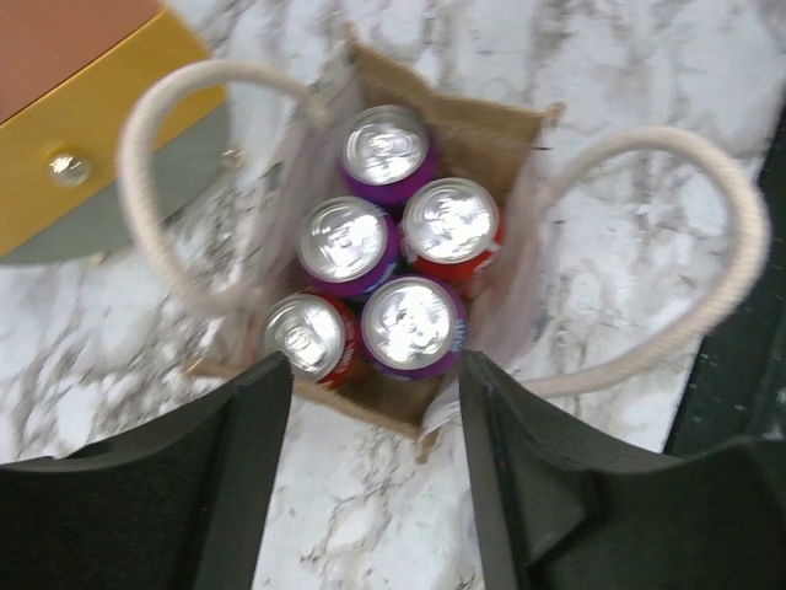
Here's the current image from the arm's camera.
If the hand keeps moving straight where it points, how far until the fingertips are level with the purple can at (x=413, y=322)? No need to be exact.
9 centimeters
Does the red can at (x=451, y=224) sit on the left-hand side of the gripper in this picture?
No
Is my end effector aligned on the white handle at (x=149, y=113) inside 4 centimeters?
No
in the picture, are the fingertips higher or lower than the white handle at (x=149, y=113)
Lower
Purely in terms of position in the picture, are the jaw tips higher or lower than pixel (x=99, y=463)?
Higher
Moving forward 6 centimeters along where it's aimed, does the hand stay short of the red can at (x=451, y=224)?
Yes
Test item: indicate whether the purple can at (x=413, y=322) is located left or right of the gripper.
Right
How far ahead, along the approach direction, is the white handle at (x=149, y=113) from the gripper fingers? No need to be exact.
9 centimeters
